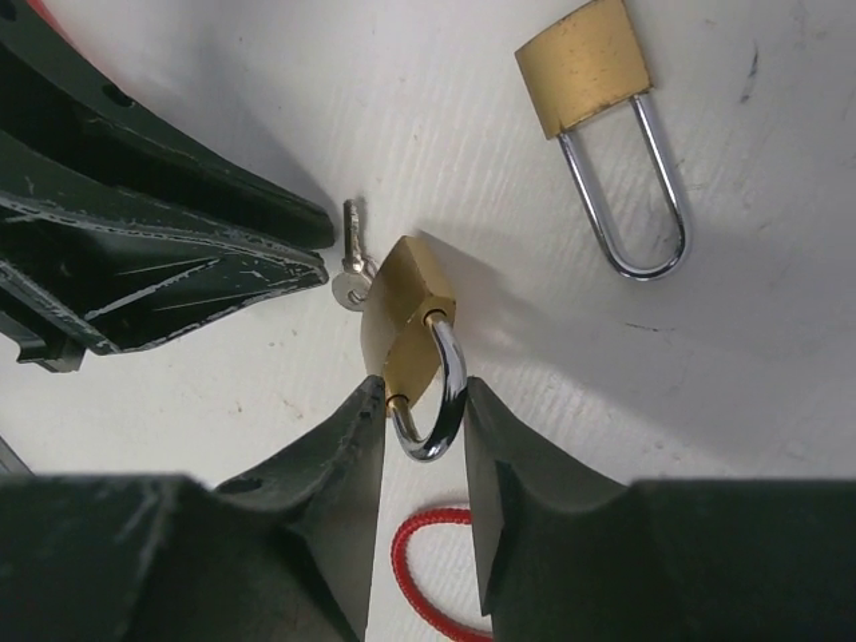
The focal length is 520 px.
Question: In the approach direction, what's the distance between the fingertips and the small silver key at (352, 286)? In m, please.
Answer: Something like 0.060 meters.

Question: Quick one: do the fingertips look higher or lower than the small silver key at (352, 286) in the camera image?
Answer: In the camera image, the fingertips appear lower than the small silver key at (352, 286).

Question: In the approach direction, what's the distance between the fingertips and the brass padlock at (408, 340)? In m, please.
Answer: Something like 0.014 meters.

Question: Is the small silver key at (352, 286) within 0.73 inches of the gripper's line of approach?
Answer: No.

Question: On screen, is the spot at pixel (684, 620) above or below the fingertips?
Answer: The spot at pixel (684, 620) appears below the fingertips in the picture.

